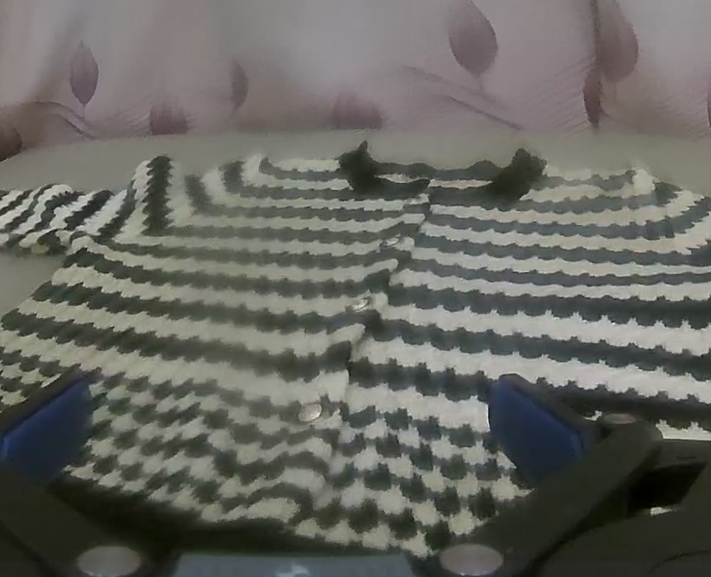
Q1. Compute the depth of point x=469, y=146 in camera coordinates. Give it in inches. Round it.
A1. 22 in

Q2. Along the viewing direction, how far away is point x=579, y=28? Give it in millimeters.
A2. 573 mm

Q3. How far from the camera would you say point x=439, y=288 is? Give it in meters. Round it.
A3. 0.34 m

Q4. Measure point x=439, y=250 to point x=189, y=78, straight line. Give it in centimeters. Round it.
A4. 42 cm

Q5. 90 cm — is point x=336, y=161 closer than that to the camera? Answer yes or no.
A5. yes

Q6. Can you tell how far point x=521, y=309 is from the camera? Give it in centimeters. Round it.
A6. 32 cm

